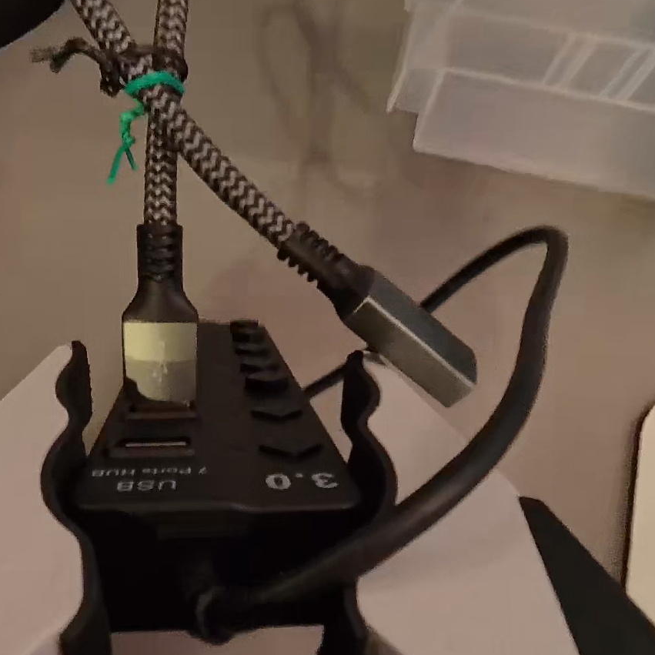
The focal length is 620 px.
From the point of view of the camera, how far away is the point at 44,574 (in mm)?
68

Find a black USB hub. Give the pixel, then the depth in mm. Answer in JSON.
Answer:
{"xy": [214, 482], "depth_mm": 89}

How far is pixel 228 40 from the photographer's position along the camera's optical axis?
334 mm

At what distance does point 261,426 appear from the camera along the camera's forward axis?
0.108 m

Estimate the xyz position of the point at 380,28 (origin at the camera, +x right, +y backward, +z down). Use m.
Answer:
(0.022, -0.354, -0.149)

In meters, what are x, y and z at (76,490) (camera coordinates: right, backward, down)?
(-0.037, -0.084, 0.024)

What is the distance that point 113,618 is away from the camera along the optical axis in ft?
0.280

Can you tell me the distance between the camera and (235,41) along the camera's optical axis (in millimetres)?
335

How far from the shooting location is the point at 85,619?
64 mm

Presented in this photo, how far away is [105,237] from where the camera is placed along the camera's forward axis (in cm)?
27.3

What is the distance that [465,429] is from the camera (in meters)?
0.264

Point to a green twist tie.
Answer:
(173, 83)
